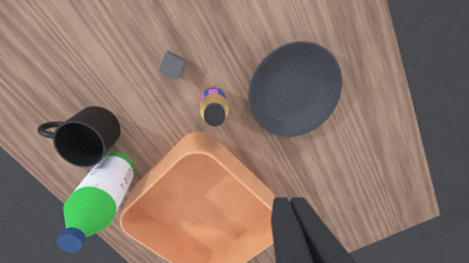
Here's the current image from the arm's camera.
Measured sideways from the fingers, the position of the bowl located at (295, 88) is eleven centimetres right.
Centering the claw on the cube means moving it nine centimetres left and two centimetres up.
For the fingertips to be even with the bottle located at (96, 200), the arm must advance twenty-three centimetres.
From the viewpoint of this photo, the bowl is forty-five centimetres away.
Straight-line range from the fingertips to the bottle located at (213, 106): twenty-seven centimetres.
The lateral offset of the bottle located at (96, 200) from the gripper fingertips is nineteen centimetres left.
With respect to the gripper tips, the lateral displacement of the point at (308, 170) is sixteen centimetres right.
